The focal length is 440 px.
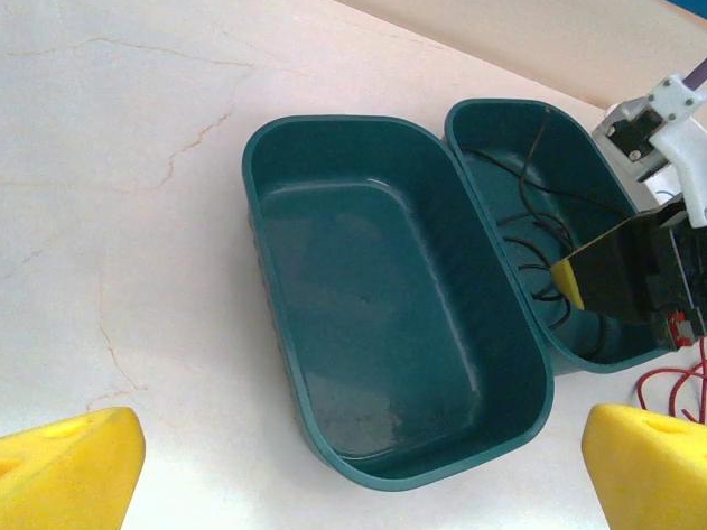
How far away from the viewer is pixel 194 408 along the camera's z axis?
261 mm

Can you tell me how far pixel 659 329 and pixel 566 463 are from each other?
14.2 cm

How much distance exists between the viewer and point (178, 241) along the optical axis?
12.05 inches

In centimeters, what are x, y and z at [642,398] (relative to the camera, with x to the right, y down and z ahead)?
(24.5, 11.3, 36.9)

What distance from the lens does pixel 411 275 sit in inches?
13.83

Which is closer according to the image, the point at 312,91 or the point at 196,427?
the point at 196,427

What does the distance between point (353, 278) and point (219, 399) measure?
127 millimetres

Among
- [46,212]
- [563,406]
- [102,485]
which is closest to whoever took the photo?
[102,485]

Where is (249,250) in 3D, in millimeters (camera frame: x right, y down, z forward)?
(-76, -11, 320)

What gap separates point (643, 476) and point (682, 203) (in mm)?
211

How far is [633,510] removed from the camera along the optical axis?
78mm

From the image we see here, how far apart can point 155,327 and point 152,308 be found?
0.013 m

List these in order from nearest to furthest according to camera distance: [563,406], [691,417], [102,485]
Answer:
[102,485] → [563,406] → [691,417]

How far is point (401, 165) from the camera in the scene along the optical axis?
1.227ft

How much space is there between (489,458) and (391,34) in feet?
1.484

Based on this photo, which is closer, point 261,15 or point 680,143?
point 680,143

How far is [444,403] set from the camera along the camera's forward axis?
30.9 cm

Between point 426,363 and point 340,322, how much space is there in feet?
0.229

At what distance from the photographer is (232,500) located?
0.246m

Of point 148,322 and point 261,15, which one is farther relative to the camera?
point 261,15

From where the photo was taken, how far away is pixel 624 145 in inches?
9.25

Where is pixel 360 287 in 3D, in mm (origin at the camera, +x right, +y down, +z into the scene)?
(5, 17, 332)

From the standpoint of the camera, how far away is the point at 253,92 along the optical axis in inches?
15.42
